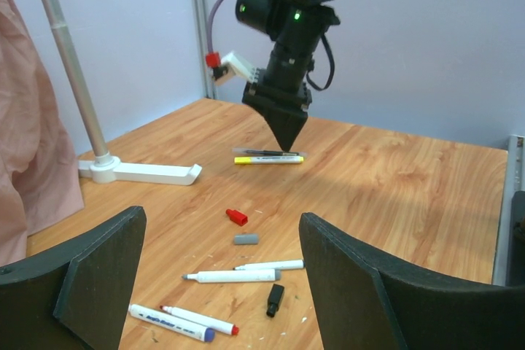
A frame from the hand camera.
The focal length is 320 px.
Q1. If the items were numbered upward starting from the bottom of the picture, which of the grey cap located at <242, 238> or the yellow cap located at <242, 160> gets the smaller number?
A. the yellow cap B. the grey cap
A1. B

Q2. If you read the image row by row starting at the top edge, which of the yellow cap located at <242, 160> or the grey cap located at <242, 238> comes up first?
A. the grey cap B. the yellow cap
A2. B

